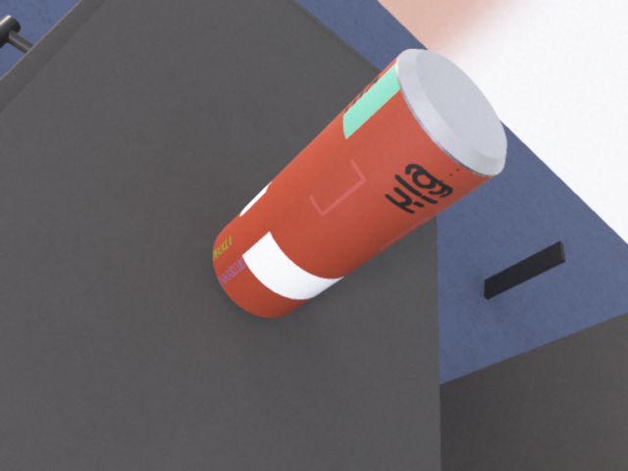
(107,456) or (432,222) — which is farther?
(432,222)

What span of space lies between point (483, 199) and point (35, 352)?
3.993 m

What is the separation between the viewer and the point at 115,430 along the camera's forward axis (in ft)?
0.619

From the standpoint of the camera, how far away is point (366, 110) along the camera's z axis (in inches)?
6.92

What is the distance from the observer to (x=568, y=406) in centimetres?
69.8

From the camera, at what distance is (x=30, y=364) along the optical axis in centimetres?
18.2

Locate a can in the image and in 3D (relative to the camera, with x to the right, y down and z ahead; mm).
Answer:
[362, 184], at (17, -17, 180)

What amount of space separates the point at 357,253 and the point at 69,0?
261.6cm

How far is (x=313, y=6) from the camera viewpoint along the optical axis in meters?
3.763

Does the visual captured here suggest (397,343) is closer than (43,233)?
No

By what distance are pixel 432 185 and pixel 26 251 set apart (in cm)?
15.3

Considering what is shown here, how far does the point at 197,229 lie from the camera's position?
256 mm

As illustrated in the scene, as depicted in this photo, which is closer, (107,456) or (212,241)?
(107,456)

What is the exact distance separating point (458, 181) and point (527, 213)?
4478 mm

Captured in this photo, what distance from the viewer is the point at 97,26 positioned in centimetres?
28.1

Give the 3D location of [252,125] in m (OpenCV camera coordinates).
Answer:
(-0.037, -0.067, 0.320)

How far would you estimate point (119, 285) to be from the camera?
21.7 centimetres

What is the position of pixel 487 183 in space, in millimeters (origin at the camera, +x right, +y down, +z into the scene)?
(1354, -403, 4106)
